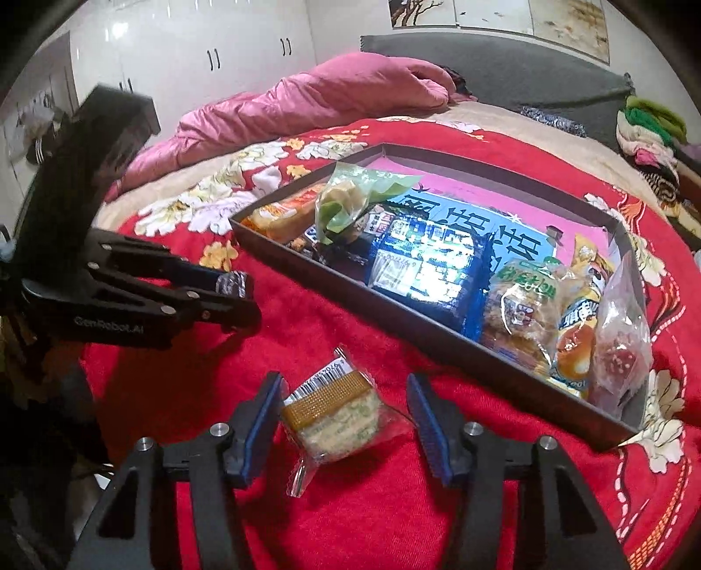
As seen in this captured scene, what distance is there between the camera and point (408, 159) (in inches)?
11.38

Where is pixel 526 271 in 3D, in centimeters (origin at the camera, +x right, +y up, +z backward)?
(9.1, 1.8, -11.4)

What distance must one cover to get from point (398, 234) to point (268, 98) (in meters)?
0.75

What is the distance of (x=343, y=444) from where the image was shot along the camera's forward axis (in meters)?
0.09

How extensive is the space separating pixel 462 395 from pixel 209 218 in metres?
0.27

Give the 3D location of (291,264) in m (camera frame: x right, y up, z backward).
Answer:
(-0.035, 0.026, -0.163)

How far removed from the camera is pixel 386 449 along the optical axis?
0.340 ft

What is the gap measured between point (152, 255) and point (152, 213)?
23.8cm

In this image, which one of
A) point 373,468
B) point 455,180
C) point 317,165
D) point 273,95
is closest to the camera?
point 373,468

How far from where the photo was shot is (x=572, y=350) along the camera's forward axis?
88mm

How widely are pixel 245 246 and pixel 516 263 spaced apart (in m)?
0.19

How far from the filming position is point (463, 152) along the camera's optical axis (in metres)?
0.35

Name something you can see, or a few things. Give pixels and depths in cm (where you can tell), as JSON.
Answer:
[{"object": "pink quilt", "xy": [316, 96], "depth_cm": 57.4}, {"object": "clear-wrapped yellow-green pastry", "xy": [334, 416]}, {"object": "tray", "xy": [438, 335], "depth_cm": 10.7}]

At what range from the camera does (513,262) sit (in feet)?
0.41

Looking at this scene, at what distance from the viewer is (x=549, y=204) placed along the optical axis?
0.20 metres

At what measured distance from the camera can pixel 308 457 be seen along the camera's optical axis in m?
0.09

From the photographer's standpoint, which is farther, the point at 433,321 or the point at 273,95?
the point at 273,95

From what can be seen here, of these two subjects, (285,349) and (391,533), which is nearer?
(391,533)
